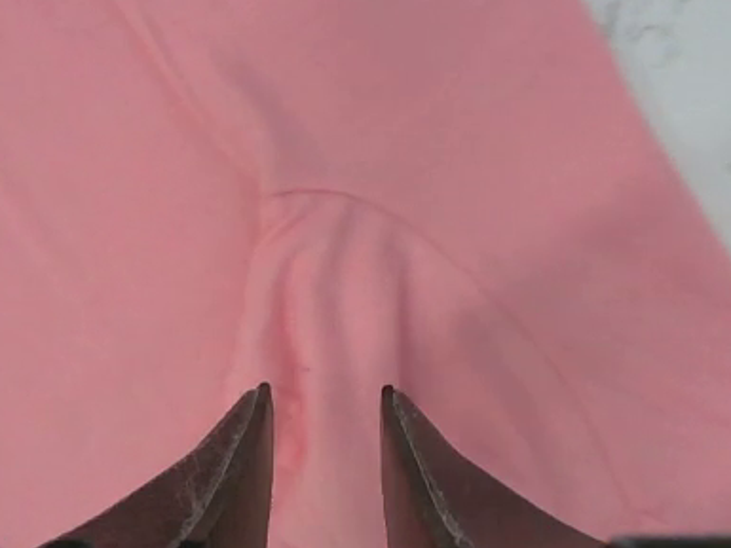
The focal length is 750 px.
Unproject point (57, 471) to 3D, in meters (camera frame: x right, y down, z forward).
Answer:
(-0.102, 0.066, 0.238)

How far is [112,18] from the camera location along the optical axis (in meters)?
0.233

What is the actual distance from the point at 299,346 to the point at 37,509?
10.3 centimetres

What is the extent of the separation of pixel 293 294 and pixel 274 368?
26 millimetres

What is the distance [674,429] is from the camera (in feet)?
0.917

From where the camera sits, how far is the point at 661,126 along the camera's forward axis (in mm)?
270

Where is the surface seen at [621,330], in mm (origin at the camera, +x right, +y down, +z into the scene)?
(93, 21, 273)

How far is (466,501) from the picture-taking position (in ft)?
0.298

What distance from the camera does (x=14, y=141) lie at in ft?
0.754

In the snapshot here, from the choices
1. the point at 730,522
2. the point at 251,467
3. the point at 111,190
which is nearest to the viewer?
the point at 251,467

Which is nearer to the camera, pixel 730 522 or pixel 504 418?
pixel 504 418

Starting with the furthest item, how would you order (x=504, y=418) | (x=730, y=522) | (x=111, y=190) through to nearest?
1. (x=730, y=522)
2. (x=504, y=418)
3. (x=111, y=190)

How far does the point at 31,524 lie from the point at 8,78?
0.475 ft

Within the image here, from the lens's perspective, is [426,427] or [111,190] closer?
[426,427]

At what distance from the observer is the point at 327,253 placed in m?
0.251

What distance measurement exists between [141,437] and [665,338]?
191mm

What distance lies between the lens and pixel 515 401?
267 mm

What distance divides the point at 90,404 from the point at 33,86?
0.339 ft

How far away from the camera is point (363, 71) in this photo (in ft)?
0.818

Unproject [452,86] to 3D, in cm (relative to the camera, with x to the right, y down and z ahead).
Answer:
(2.9, -6.3, 25.5)

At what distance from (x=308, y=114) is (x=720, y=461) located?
0.202m

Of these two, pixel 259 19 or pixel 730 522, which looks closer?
pixel 259 19

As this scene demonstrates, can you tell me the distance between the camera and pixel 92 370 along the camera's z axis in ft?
0.783
